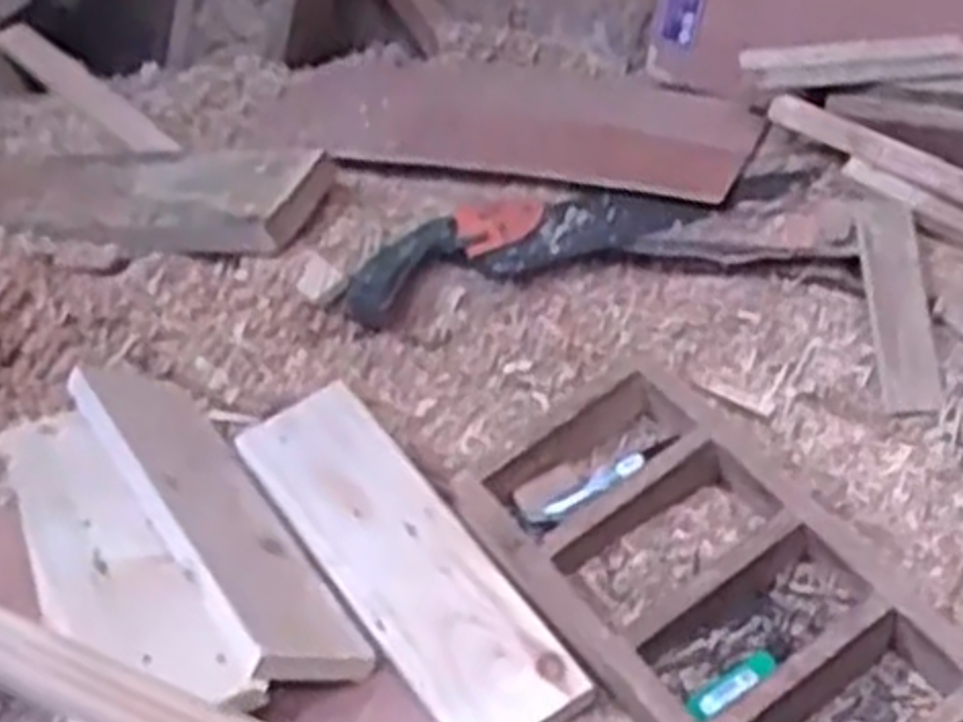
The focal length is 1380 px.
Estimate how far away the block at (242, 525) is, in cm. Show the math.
Edges: (103, 368), (324, 682)
Actual size ≈ 28.8 cm
Apparent size = √((324 − 103)² + (682 − 368)²) = 384 px
Depth = focal length × actual size ÷ apparent size = 1380 × 28.8 ÷ 384 = 103.5 cm
